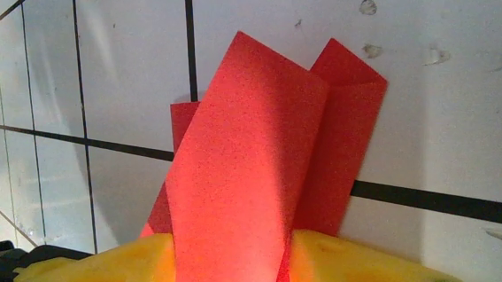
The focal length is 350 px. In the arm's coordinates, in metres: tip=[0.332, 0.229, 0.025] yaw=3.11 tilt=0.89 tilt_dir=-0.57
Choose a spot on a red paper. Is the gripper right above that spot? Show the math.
Red paper: at (235, 178)
Going straight down, the gripper lands at: (230, 250)
Offset right in the image ≈ 0.004 m
Offset up in the image ≈ 0.019 m
Image right, in the arm's axes = (cos(yaw), sin(yaw)) = (cos(3.11), sin(3.11)) = (-1.000, 0.032)
Image up, in the arm's axes = (-sin(yaw), cos(yaw)) = (-0.032, -1.000)
Move = offset right × image right + offset up × image up = 0.004 × (-1.000, 0.032) + 0.019 × (-0.032, -1.000) = (-0.005, -0.019) m
Target = tip + move = (0.332, 0.229) + (-0.005, -0.019) = (0.327, 0.210) m
Distance to move = √((-0.005)² + (-0.019)²) = 0.01965 m
Lined up (within 0.02 m)? 0.01965 < 0.02, so yes
